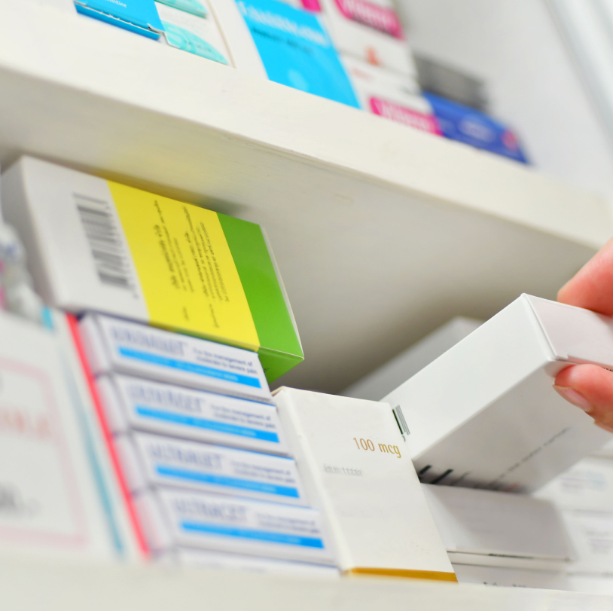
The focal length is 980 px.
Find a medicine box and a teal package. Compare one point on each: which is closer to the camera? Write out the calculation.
Medicine box: pixel (233, 526), depth ≈ 51.0 cm
Teal package: pixel (191, 43), depth ≈ 66.3 cm
Depths: 51.0 < 66.3
Closer: medicine box
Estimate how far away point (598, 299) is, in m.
0.681
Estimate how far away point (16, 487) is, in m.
0.444
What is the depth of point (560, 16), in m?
0.818
